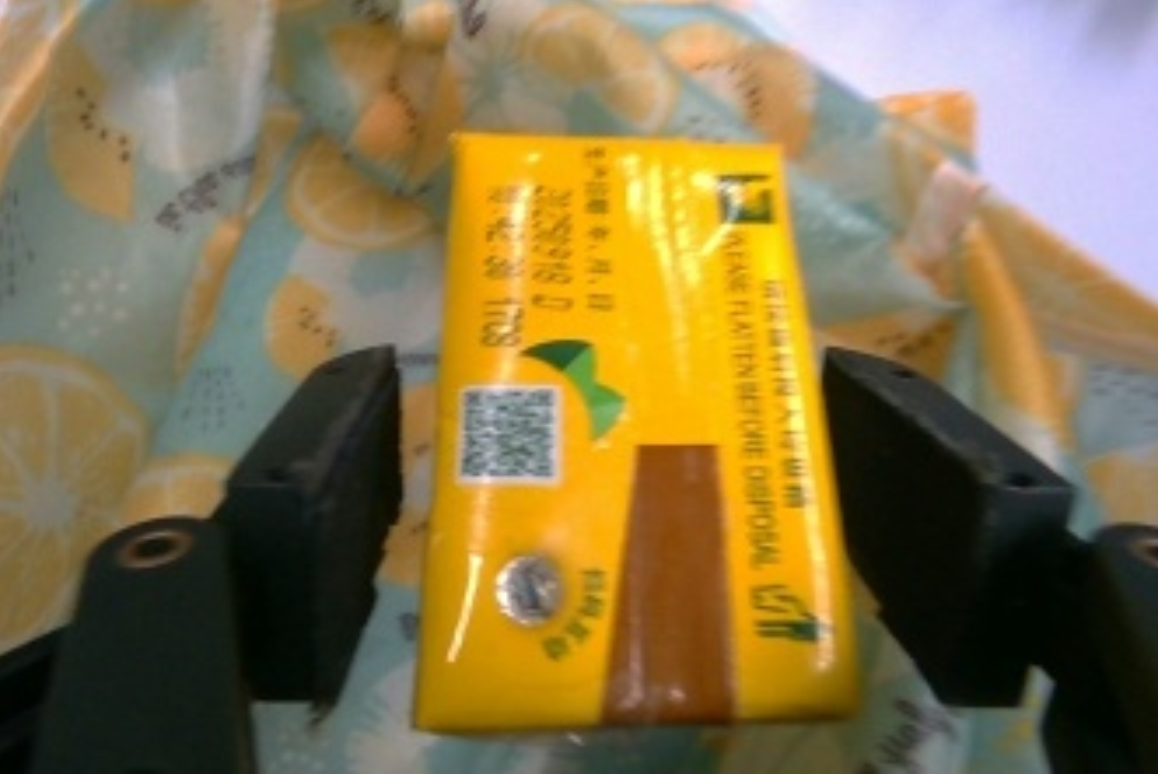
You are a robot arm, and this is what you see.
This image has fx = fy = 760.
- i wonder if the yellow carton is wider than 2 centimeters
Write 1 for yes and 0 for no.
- 1
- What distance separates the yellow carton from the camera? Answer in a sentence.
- From the viewpoint of this photo, the yellow carton is 7.5 centimeters away.
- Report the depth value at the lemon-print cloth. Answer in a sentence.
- The lemon-print cloth has a depth from the camera of 12.9 centimeters.
